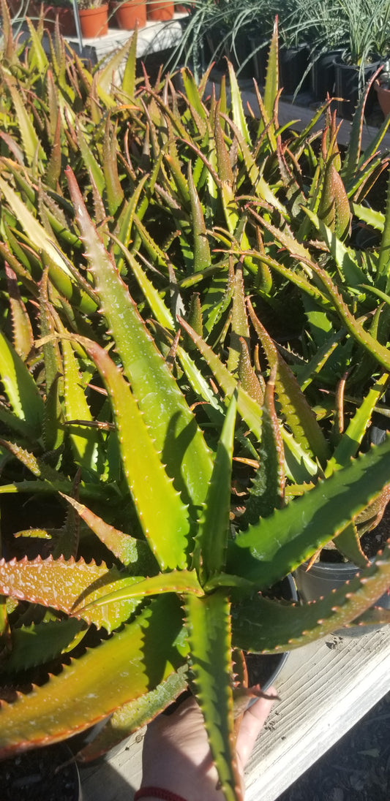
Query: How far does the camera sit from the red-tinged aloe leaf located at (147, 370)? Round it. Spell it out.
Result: Fifty-two centimetres
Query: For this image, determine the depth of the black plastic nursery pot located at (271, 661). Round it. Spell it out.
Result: Fifty-eight centimetres
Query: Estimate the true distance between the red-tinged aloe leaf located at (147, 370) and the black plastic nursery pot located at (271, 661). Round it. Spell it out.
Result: Twenty-seven centimetres
